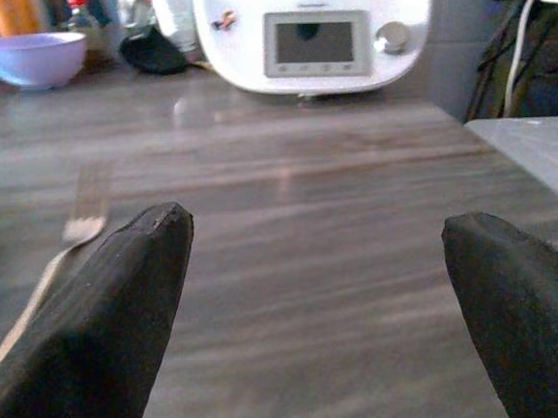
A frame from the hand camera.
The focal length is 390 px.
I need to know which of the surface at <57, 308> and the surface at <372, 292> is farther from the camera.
surface at <372, 292>
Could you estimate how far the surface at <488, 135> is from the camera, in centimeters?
37.2
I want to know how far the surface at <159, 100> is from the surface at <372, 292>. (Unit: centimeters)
38.7
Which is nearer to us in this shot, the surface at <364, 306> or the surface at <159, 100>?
surface at <364, 306>
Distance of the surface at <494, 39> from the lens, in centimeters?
64.3
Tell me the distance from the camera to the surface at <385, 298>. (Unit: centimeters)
18.5
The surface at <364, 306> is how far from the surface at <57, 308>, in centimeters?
14.3
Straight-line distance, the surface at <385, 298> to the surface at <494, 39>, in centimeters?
64.0
